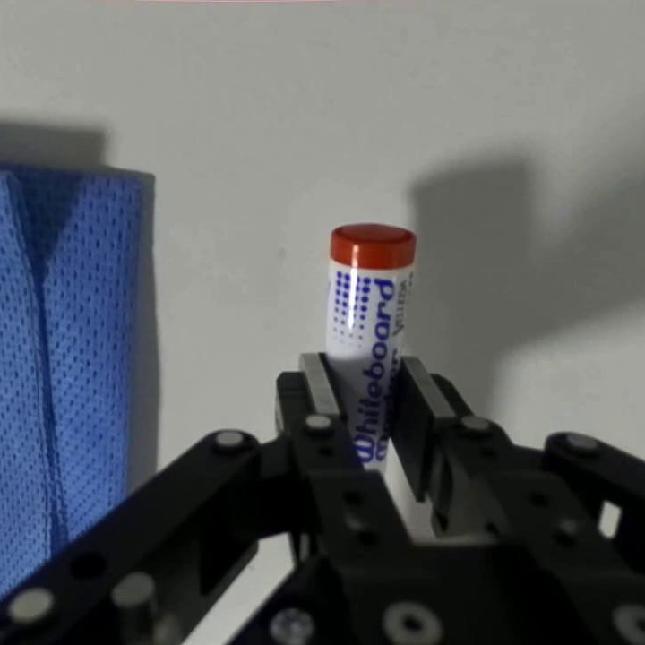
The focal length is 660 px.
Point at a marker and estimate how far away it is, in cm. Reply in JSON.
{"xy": [374, 247], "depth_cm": 14.4}
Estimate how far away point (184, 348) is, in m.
0.202
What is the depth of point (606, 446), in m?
0.121
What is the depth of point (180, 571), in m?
0.100
